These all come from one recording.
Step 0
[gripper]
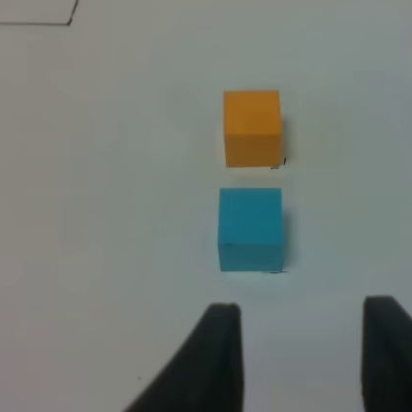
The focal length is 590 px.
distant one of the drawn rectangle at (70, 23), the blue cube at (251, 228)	the drawn rectangle
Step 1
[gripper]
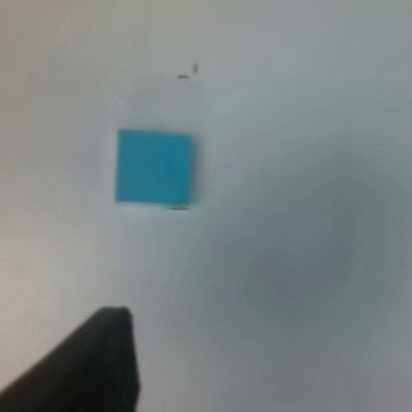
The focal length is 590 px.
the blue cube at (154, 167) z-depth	32.8 cm
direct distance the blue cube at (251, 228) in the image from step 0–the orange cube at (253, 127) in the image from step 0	8.1 cm
